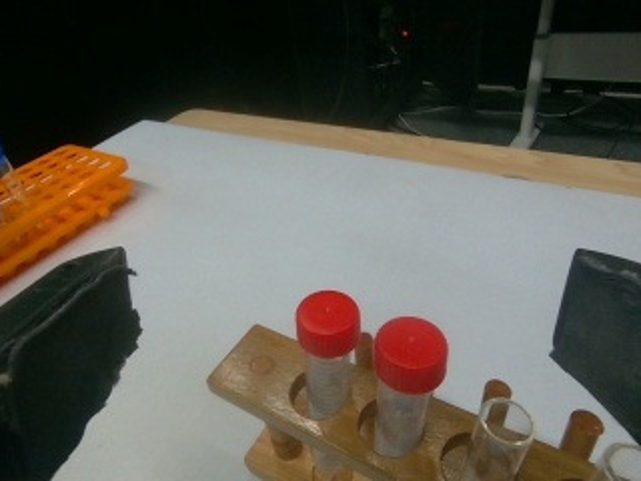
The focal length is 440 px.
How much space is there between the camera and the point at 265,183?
474 mm

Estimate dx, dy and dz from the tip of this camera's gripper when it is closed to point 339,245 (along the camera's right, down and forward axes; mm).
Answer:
(13, -2, 261)

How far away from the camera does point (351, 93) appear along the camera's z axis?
1.657 metres

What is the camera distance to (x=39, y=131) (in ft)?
3.591

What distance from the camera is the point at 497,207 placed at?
38.7 centimetres

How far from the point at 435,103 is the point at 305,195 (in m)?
1.884

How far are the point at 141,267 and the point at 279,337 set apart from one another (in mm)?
239

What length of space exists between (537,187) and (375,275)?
18.3 cm

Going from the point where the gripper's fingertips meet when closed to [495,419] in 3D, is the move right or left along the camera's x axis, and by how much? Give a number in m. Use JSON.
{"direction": "right", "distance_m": 0.050}

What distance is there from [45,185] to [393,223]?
35.6cm

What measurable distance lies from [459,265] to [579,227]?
0.344 ft

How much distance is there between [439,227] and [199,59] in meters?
1.515

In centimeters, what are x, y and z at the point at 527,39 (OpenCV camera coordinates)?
(88.5, -86.3, 190.1)

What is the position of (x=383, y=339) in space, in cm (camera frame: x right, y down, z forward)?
(1.8, 2.9, 12.7)

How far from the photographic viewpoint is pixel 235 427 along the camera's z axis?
0.827 ft

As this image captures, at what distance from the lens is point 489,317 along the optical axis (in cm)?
29.4

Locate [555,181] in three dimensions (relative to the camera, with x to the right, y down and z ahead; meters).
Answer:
(0.231, -0.058, 0.440)

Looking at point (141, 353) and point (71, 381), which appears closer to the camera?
point (71, 381)

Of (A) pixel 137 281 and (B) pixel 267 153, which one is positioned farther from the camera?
(B) pixel 267 153

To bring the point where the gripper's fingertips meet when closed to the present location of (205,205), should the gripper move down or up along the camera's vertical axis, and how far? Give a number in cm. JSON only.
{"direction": "up", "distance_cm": 4.3}

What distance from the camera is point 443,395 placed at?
0.254 metres

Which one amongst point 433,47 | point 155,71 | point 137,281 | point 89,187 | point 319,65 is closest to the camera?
point 137,281

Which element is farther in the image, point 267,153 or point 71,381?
point 267,153

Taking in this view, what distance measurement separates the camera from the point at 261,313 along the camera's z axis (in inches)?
12.65

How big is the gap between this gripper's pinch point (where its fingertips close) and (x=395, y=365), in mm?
34

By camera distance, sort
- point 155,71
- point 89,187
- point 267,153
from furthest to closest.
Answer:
point 155,71
point 267,153
point 89,187

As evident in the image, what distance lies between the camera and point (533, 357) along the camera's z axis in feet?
0.875
